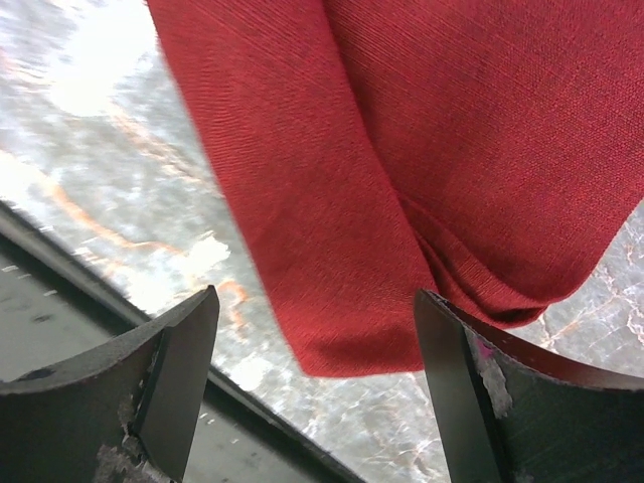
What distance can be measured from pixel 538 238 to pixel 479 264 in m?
0.03

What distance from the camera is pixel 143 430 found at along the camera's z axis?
8.6 centimetres

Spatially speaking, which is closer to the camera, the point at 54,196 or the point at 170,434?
the point at 170,434

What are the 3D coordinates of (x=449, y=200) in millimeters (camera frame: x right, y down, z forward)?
(53, -17, 162)

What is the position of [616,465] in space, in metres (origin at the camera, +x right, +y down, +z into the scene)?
(0.040, 0.030, 0.053)

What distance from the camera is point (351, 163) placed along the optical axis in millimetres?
140

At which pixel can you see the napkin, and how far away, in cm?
(403, 151), 15.2 cm

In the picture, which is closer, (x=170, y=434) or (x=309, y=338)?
(x=170, y=434)

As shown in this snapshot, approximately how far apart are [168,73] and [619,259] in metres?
0.21

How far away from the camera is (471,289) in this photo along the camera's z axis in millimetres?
162

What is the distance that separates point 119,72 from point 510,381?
0.496ft

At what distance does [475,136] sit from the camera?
0.15 metres

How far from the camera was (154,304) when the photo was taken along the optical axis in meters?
0.18

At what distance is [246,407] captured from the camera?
0.21 m

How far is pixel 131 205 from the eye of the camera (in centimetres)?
15.9

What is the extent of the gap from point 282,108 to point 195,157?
4.4 cm

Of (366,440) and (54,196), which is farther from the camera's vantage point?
(366,440)

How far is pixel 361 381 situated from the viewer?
0.683 feet
